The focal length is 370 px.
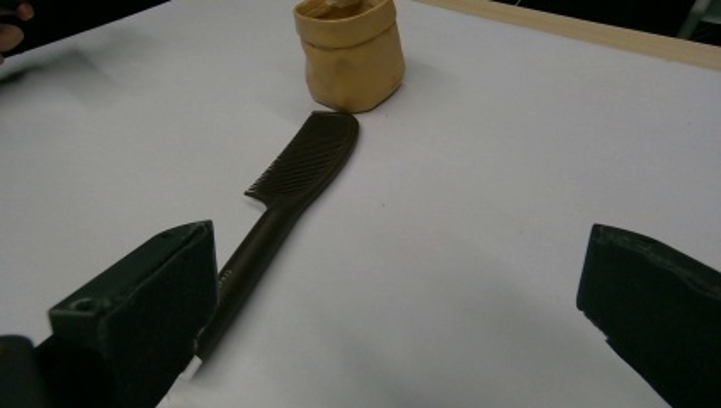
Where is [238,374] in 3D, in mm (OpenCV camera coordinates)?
(-58, 82, 177)

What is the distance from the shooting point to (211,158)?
28.9 cm

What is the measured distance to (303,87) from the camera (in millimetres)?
344

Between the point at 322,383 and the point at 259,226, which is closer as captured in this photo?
the point at 322,383

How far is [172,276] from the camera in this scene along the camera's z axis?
6.9 cm

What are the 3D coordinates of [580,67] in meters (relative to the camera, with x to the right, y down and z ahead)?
(0.193, -0.119, 0.320)

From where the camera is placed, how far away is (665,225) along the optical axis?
20.4cm

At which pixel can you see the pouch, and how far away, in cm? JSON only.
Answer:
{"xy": [349, 53], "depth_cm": 26.7}

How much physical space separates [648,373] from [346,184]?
0.199 meters

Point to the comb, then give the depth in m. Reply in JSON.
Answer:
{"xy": [281, 199], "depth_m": 0.237}

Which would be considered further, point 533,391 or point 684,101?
point 684,101

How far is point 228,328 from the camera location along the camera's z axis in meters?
0.193

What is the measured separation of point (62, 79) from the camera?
416 millimetres

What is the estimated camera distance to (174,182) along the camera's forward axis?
0.905 feet

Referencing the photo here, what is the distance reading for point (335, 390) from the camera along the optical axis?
6.58 inches

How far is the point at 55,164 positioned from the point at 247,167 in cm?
17.5

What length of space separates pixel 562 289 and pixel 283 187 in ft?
0.569

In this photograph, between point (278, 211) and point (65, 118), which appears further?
point (65, 118)

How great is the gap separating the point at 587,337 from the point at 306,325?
0.438ft
